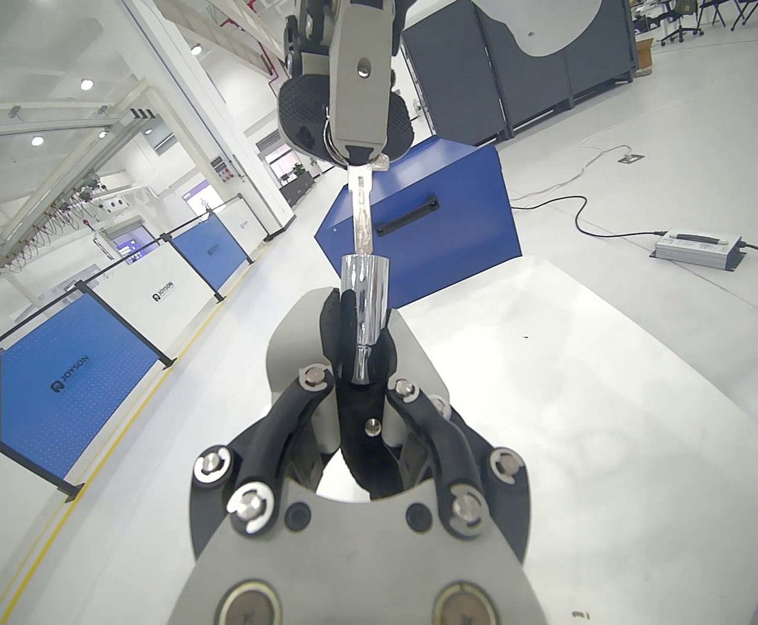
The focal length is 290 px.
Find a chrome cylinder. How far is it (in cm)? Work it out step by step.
Position in the image: (364, 272)
Endpoints: (363, 384), (365, 254)
Apparent size = sqrt((365 - 363)^2 + (384 - 254)^2) = 130 px
Actual size ≈ 4.9 cm
Distance = focal length * actual size / apparent size = 290 * 4.9 / 130 = 10.9 cm
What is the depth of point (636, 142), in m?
1.958
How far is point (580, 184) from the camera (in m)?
1.890
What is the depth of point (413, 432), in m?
0.077
